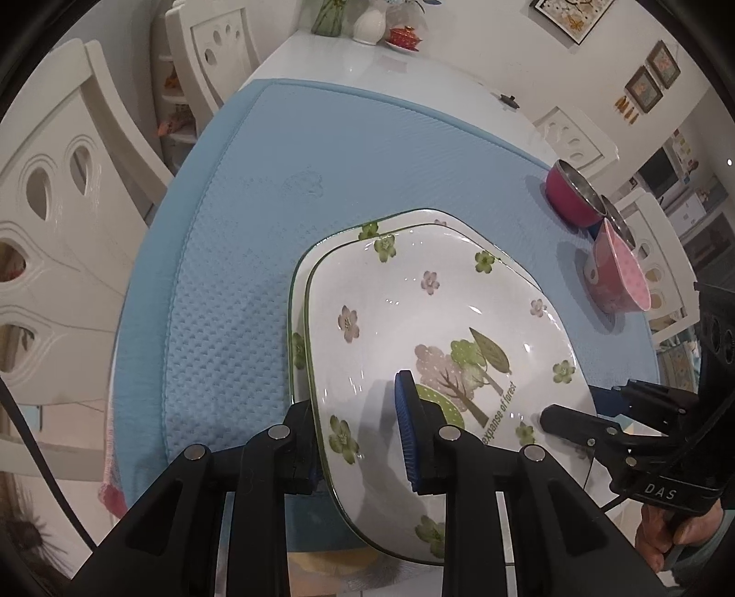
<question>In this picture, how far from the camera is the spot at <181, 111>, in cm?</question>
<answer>Approx. 66.1 cm.</answer>
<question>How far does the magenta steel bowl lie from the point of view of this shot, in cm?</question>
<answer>Approx. 29.6 cm.</answer>
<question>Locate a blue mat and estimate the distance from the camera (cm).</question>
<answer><321, 160>, 22.9 cm</answer>
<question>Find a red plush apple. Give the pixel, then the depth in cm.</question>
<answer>Can't see any red plush apple.</answer>
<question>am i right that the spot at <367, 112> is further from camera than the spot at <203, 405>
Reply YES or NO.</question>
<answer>YES.</answer>
